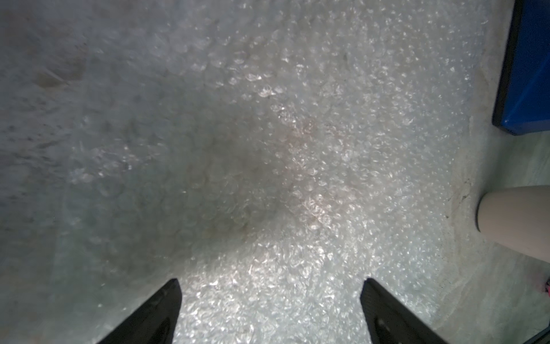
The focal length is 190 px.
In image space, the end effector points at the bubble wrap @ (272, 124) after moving up.
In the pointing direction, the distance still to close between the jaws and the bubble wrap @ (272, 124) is 0.061 m.
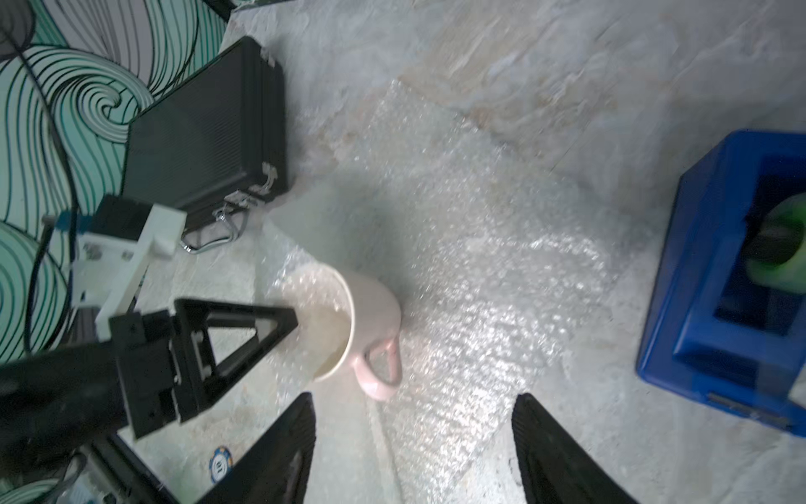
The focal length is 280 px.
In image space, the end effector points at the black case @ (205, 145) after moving up.
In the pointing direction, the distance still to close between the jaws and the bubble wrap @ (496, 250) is 0.178 m.
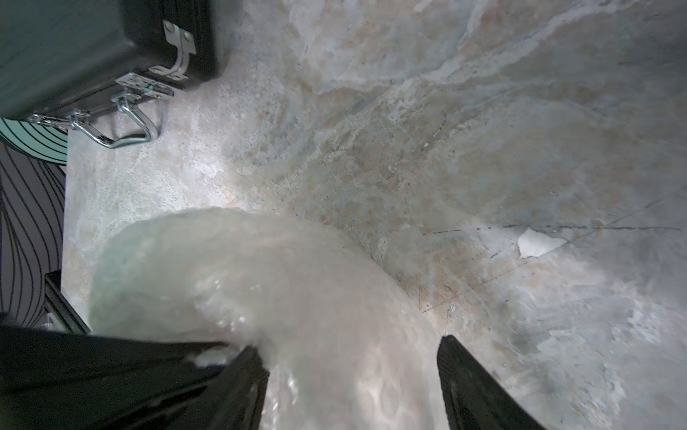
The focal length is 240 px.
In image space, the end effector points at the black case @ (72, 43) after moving up.
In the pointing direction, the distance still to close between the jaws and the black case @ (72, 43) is 0.162 m.
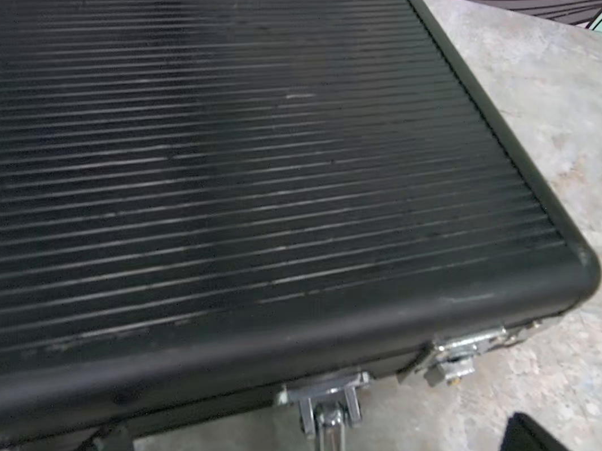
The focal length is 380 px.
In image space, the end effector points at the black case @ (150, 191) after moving up.
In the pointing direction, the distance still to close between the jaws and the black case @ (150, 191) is 0.056 m.
